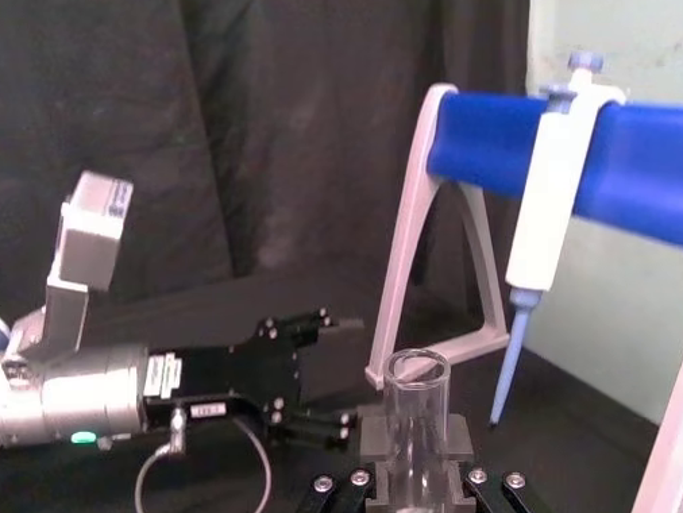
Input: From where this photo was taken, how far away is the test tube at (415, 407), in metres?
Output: It's about 0.137 m away.
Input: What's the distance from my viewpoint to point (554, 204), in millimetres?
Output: The depth is 303 mm.
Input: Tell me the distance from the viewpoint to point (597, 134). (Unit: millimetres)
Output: 303 mm, roughly.
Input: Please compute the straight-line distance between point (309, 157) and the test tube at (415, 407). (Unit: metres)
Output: Close to 0.663 m.
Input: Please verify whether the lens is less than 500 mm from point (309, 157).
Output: no
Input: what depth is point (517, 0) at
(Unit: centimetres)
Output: About 74.3 cm from the camera.
